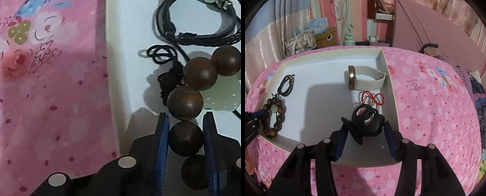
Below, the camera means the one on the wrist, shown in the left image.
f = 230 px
dist the surface at (160, 141) to the pale jade pendant located at (222, 96)?
approximately 6.3 cm
In terms of depth, which comes first from the camera: the pale jade pendant located at (222, 96) or the surface at (57, 61)?
the pale jade pendant located at (222, 96)
what depth is the surface at (11, 157) at
approximately 16.5 cm
How far into the scene is the surface at (231, 113), counting from the camera?
approximately 13.3 cm
From where the camera sits, does the surface at (160, 141) lie nearer than the surface at (131, 109)? Return a boolean.
true
If you stretched a string from the surface at (33, 59) straight to the surface at (122, 6), how long would it be?
approximately 9.5 cm
If I'm looking through this camera, how far away is the surface at (33, 59)?
approximately 19.9 cm
